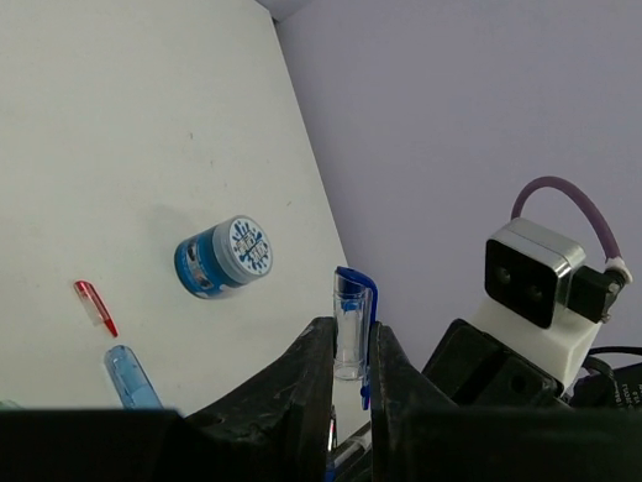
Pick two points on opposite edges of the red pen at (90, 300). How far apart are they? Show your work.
Physical span ~ 4.9 cm
Opposite edges: (79, 281), (112, 336)
Span in pixels = sqrt((112 - 79)**2 + (336 - 281)**2) = 64 px
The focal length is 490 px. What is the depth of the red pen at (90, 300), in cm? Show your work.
Distance from the camera = focal length * physical span / span in pixels = 490 * 4.9 / 64 = 37.5 cm
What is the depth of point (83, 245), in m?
0.382
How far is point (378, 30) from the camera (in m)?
0.798
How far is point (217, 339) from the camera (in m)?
0.483
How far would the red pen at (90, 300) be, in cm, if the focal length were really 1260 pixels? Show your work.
Distance from the camera = focal length * physical span / span in pixels = 1260 * 4.9 / 64 = 96.5 cm
